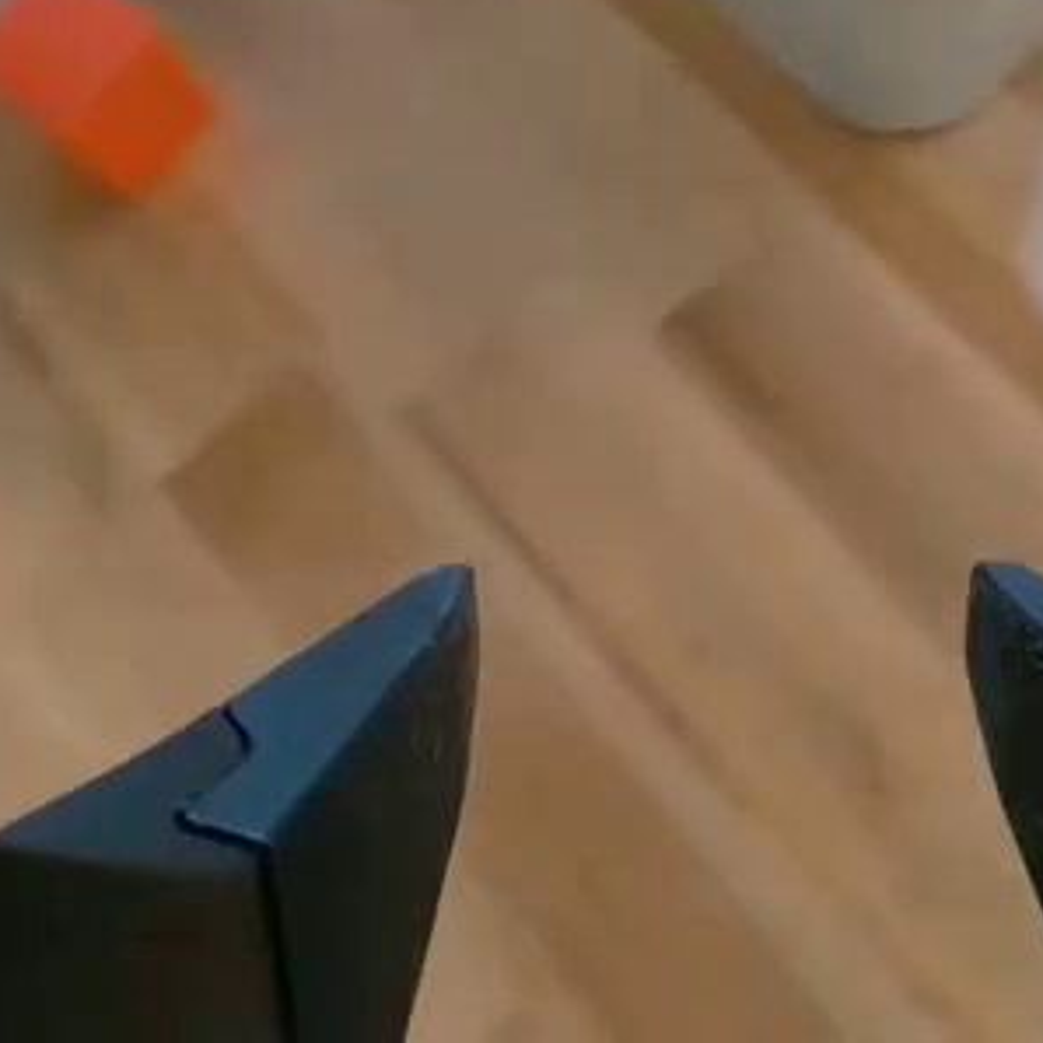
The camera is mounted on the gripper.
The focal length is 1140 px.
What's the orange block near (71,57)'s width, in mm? 29
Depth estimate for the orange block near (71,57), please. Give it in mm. 212
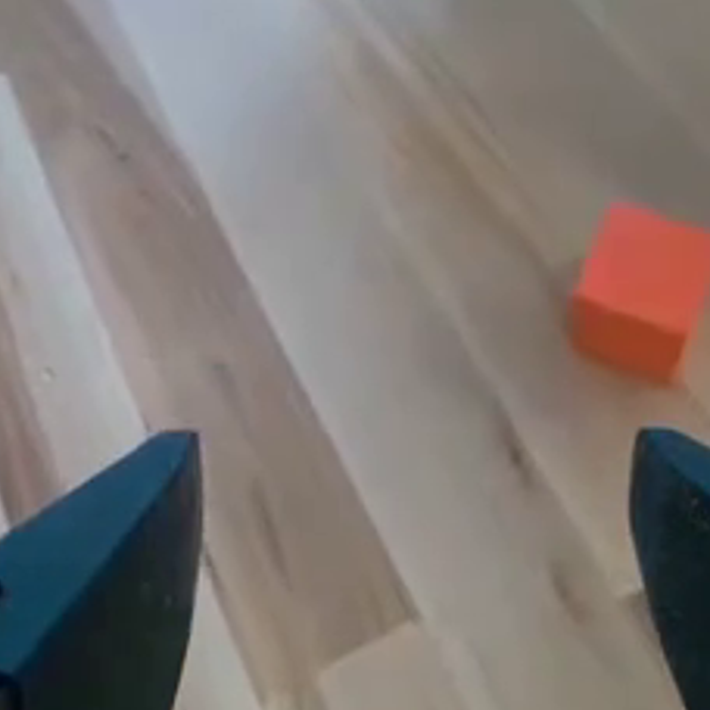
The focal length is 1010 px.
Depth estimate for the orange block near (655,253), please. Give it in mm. 247
